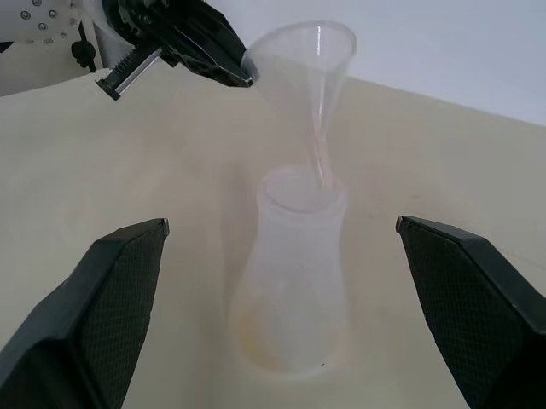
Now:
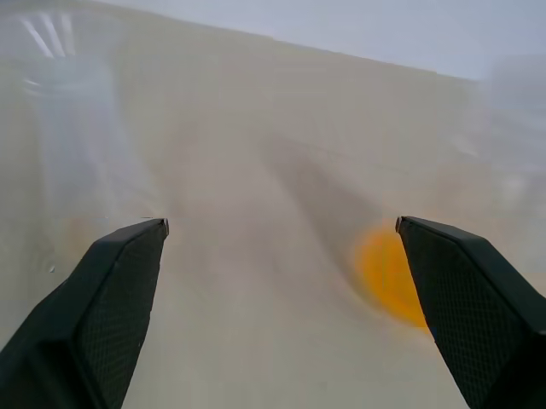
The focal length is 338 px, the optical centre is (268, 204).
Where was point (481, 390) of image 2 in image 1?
on the gripper
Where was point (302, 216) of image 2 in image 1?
hidden
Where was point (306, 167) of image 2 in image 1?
hidden
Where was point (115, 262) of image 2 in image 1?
on the gripper
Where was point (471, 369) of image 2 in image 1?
on the gripper
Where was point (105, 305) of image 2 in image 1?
on the gripper
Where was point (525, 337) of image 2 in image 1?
on the gripper
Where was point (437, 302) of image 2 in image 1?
on the gripper
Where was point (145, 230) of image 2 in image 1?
on the gripper
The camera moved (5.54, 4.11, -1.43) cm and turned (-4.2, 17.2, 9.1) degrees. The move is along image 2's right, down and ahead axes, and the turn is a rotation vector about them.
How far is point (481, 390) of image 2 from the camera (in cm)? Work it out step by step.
Same point in image 1: it moves with the camera, so can't triangulate
Depth ≈ 6.4 cm
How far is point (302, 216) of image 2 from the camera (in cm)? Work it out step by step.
Same point in image 1: hidden, so can't triangulate
Depth ≈ 29.0 cm
